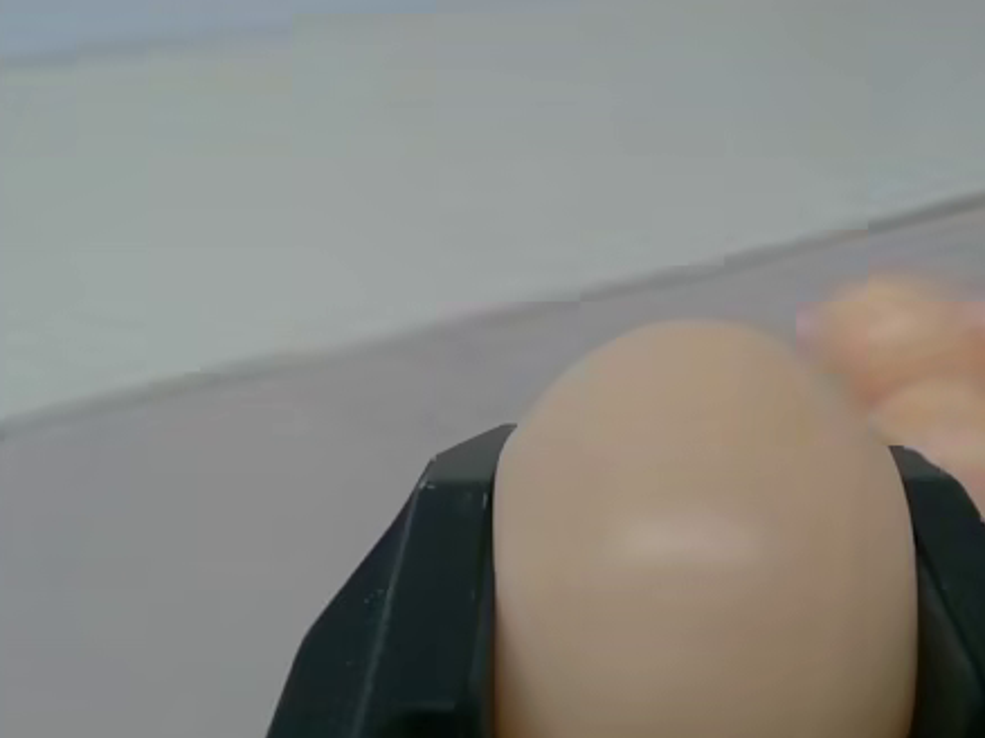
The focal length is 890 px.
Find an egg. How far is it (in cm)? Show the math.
Location: (707, 554)
Edges: (498, 603), (914, 603)
Size in pixels = 914 - 498 = 416 px
True size ≈ 3.2 cm
Distance = focal length × true size / size in pixels = 890 × 3.2 / 416 = 6.8 cm
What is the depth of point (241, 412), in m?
0.222
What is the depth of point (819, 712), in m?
0.063
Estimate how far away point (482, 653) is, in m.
0.063
